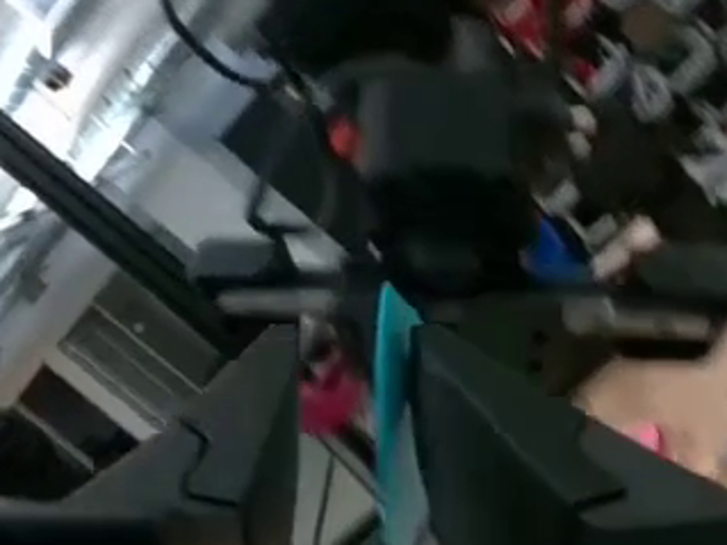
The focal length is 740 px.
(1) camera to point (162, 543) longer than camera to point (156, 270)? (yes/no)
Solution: No
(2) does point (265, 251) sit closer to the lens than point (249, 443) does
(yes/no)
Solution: No
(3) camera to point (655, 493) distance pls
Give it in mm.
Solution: 63
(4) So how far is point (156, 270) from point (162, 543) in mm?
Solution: 703
